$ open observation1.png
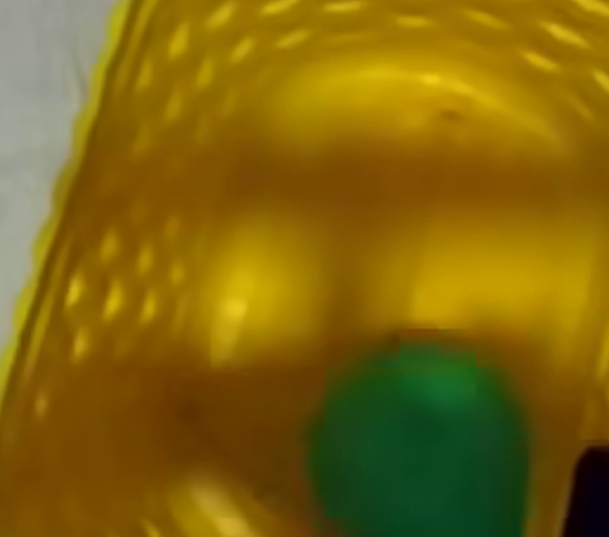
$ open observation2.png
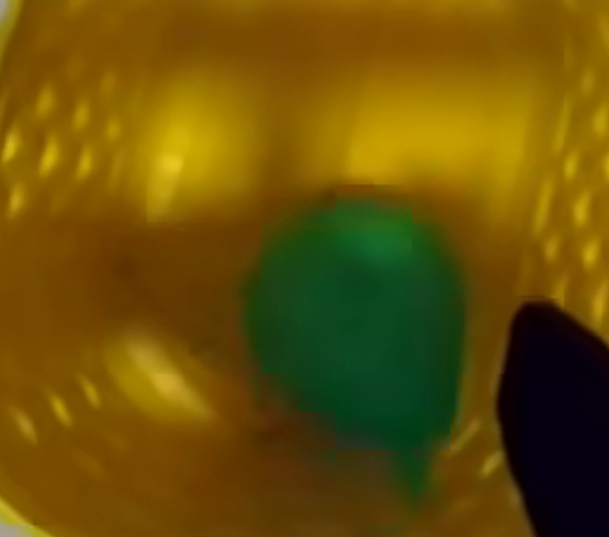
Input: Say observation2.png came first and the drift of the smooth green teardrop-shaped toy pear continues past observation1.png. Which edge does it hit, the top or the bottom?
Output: the bottom
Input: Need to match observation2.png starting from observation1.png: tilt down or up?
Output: down
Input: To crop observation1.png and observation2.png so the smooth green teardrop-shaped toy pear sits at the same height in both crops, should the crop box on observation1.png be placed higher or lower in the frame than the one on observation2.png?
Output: lower
